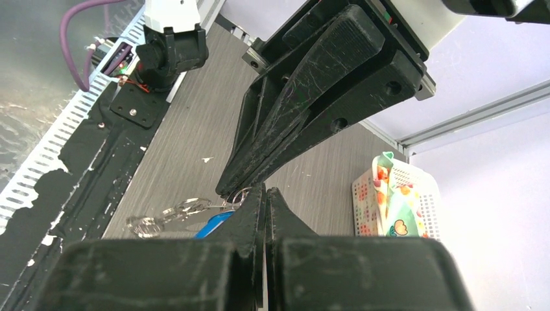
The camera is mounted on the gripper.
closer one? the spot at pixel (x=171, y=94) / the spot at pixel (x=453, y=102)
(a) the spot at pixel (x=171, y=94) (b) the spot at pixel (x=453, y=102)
(a)
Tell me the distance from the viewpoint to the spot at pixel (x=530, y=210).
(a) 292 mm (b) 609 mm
(b)
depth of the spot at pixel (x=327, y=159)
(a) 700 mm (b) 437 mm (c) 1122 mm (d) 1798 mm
(a)
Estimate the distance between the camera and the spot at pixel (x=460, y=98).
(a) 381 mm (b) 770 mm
(b)
